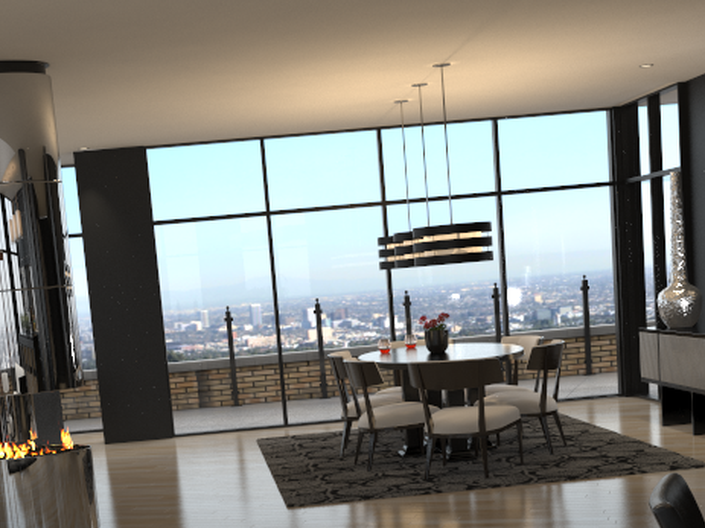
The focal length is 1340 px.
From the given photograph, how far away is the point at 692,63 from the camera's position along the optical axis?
1062 cm

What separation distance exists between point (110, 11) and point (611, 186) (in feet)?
24.9

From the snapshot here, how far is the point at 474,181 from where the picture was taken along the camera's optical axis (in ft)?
43.2

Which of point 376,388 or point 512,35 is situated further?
point 376,388

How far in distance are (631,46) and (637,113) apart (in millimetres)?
3529

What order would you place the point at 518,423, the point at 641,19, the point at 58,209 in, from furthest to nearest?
the point at 518,423 > the point at 641,19 > the point at 58,209

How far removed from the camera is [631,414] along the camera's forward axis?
1175 centimetres

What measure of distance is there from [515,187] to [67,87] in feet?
18.1

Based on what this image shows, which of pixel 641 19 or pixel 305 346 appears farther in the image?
pixel 305 346

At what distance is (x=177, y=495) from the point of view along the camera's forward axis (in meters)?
9.15

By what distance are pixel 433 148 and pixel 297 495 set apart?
5.26m

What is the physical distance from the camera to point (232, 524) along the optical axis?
7.87 meters

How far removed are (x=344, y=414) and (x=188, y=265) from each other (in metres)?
3.12

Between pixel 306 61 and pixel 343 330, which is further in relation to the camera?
pixel 343 330

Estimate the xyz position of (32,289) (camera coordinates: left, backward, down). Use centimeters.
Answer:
(181, -764, 14)

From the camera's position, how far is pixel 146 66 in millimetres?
8313

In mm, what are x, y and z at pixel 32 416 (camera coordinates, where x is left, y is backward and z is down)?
(1891, -7844, 885)

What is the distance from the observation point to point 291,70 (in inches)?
357

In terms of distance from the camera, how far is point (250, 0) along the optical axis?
6.72 metres

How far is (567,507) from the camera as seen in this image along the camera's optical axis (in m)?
7.60

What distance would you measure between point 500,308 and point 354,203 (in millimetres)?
1730

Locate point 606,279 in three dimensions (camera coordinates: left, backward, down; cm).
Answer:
(-244, -1329, 17)

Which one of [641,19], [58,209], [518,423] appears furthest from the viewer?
[518,423]
